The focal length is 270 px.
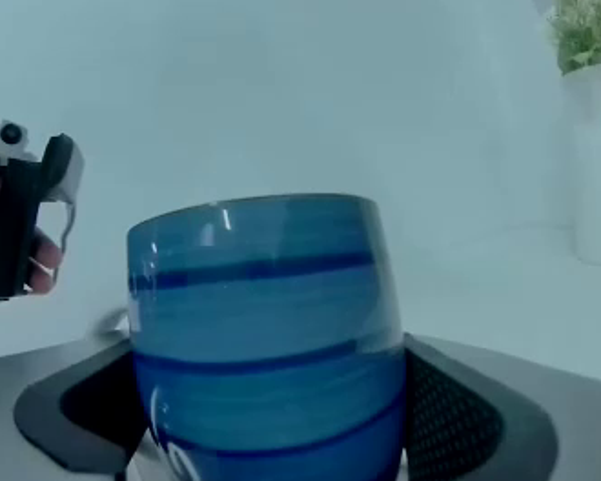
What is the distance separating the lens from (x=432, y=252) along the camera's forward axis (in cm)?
48.1

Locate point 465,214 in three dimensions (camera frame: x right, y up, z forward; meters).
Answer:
(0.309, 0.041, 0.480)

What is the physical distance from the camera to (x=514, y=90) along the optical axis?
0.421 meters

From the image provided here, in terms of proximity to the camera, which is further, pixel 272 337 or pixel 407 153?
pixel 407 153

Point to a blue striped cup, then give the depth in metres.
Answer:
(261, 341), 0.069 metres

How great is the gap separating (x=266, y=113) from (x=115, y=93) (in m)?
0.288

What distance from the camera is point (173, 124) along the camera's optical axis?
41.1cm

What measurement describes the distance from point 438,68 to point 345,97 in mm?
206

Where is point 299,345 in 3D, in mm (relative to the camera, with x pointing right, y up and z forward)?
(0, -27, 71)

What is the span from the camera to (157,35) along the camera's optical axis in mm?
383

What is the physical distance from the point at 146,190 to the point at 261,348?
0.445 metres

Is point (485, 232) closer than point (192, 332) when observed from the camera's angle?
No

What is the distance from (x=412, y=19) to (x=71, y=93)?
694 mm

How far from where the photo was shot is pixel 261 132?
42.7 centimetres

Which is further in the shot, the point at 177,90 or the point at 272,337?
the point at 177,90

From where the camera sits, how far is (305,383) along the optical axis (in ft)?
0.234

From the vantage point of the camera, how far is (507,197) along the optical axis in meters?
0.481

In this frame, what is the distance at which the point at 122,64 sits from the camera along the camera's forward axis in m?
0.383
